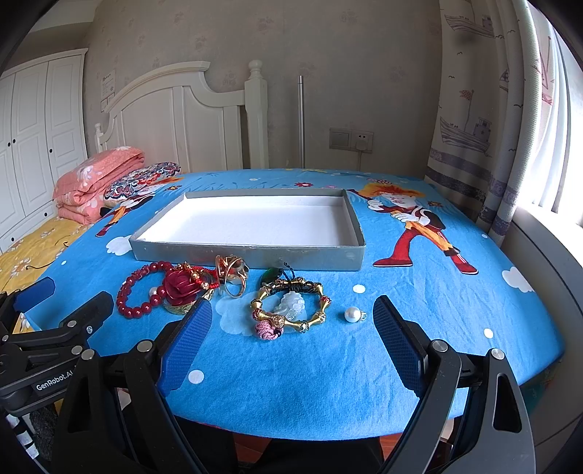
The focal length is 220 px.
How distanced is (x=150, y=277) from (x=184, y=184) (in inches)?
14.33

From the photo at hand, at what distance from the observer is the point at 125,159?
3.133 ft

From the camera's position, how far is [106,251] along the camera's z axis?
276 mm

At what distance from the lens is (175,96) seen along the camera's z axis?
852 mm

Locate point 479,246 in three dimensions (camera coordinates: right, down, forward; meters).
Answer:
(0.296, 0.009, 0.266)

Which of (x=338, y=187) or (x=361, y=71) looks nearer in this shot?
(x=338, y=187)

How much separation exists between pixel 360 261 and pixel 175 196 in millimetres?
428

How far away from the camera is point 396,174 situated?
81.4cm

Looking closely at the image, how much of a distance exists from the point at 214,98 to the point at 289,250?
0.946 metres

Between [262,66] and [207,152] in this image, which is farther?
[207,152]

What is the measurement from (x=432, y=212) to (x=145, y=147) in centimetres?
143.4

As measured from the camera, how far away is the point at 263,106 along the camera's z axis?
2.611 feet

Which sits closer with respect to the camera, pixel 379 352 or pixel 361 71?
pixel 379 352

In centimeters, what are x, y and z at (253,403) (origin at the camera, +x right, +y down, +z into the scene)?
(-2.7, 10.8, 11.9)

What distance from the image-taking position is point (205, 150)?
96.5cm

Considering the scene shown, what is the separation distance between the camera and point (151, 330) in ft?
0.540

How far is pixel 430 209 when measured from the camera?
1.255 feet
